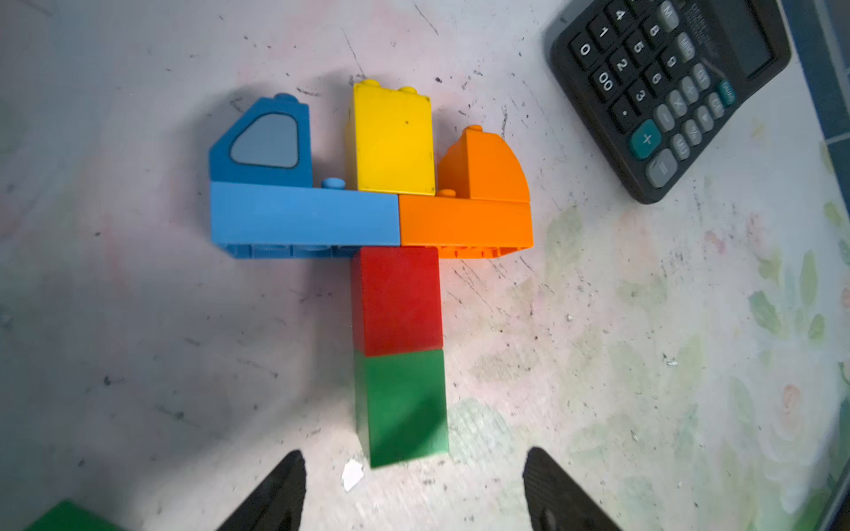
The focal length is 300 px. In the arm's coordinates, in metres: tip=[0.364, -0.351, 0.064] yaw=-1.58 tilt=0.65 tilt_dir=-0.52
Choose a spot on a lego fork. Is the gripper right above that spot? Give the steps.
Lego fork: pixel (395, 257)
Where the gripper would land: (400, 435)
Error right in the image ≈ -0.003 m
Error up in the image ≈ 0.062 m
Image right, in the arm's axes = (cos(yaw), sin(yaw)) = (cos(-1.58), sin(-1.58)) = (-0.009, -1.000)
Image up, in the arm's axes = (-sin(yaw), cos(yaw)) = (1.000, -0.009)
Move = error right * image right + error up * image up = -0.003 * (-0.009, -1.000) + 0.062 * (1.000, -0.009) = (0.062, 0.002) m
New position = tip + move = (0.364, -0.351) + (0.062, 0.002) = (0.426, -0.349) m
Distance to move = sqrt(0.062^2 + 0.002^2) = 0.062 m
Lined up (within 0.02 m)? 0.062 >= 0.02, so no
